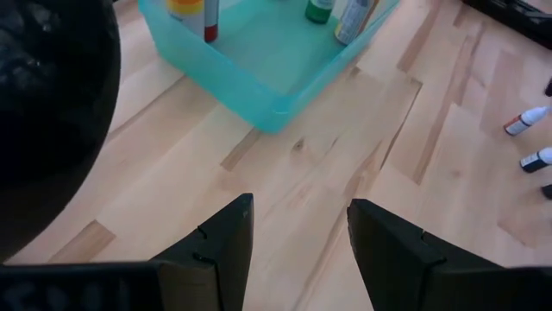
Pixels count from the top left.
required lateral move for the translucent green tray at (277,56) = left
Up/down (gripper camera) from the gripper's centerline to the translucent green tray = up
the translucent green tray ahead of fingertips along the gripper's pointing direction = 264 millimetres
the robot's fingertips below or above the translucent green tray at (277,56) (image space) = below
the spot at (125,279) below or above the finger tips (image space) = below
